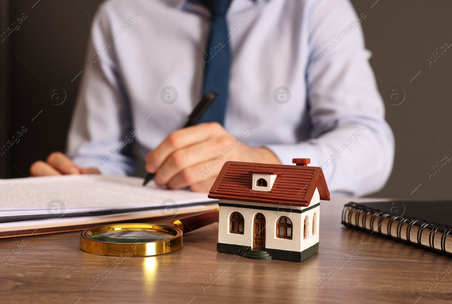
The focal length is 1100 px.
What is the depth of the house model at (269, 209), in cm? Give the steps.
Opposite edges: (208, 196), (329, 196)
Physical span ≈ 9.9 cm
Apparent span = 329 - 208 = 121 px
Distance from the camera = focal length * physical span / apparent span = 1100 * 9.9 / 121 = 90.0 cm
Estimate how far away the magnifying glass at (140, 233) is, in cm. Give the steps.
Opposite edges: (79, 241), (218, 221)
Physical span ≈ 11.6 cm
Apparent span = sqrt((218 - 79)^2 + (241 - 221)^2) = 140 px
Distance from the camera = focal length * physical span / apparent span = 1100 * 11.6 / 140 = 91.1 cm
